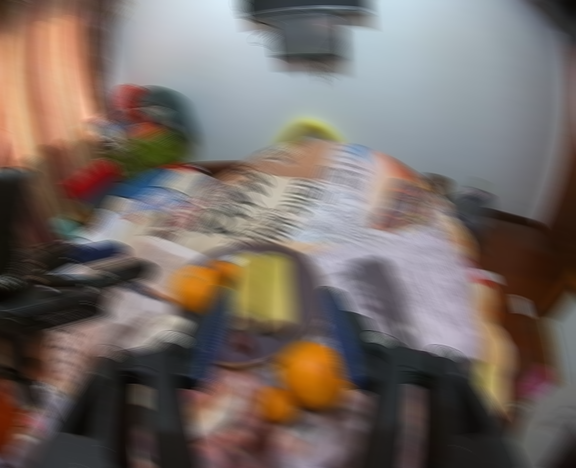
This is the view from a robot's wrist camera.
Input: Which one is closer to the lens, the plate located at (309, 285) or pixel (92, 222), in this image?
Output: the plate located at (309, 285)
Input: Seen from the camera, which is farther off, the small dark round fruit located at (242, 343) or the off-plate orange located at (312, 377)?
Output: the small dark round fruit
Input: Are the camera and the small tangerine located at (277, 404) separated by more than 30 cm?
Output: no
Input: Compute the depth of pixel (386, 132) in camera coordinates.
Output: 129.6 cm
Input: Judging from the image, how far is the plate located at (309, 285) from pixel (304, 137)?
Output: 134.3 cm
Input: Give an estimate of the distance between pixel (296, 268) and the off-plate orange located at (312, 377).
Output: 17.0 cm
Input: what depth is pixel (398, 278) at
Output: 30.8 cm
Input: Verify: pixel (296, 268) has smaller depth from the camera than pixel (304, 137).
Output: yes
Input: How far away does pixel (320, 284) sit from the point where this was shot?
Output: 29.0 cm
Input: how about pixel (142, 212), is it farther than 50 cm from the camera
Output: yes
